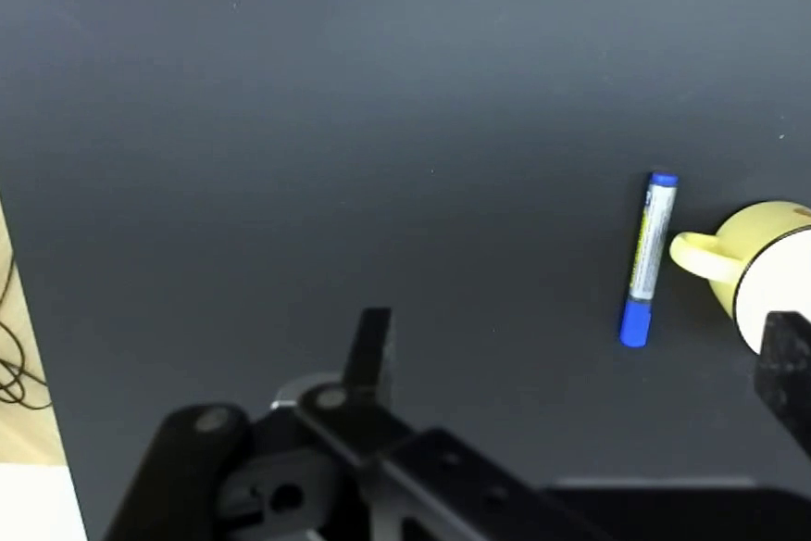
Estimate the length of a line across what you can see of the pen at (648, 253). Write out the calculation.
Real size ≈ 12.9 cm
Edge pixels: (631, 345), (664, 173)
Size in the image = √((664 − 631)² + (345 − 173)²) = 175 px
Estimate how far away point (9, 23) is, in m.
0.485
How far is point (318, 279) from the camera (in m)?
0.522
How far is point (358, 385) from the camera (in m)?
0.121
